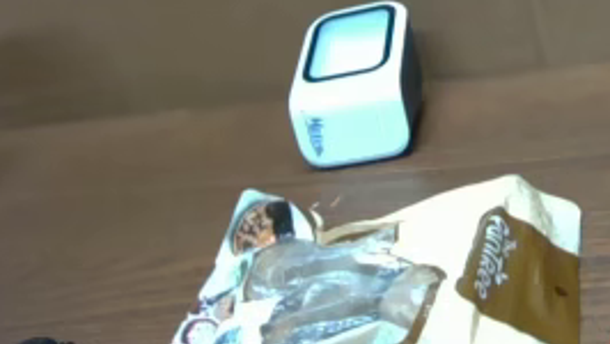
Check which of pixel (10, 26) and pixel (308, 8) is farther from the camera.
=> pixel (10, 26)
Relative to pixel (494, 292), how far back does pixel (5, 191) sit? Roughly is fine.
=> approximately 17 inches
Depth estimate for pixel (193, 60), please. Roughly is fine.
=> approximately 32 inches
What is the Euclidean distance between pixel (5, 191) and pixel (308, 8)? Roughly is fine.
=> approximately 13 inches
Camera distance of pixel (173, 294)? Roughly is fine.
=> approximately 20 inches
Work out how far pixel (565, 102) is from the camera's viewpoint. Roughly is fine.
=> approximately 22 inches
